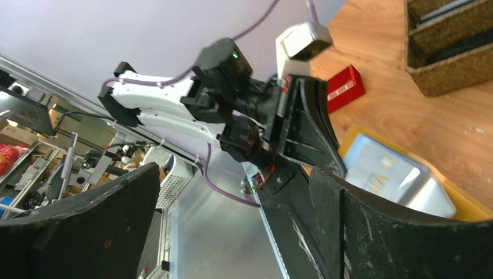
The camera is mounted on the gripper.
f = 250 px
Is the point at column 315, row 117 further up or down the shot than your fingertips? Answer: The point at column 315, row 117 is further up in the shot.
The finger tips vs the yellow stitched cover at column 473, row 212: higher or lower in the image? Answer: The finger tips are higher in the image.
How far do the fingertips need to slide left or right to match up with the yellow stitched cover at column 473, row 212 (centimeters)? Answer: Roughly 18.3 centimeters to the right.
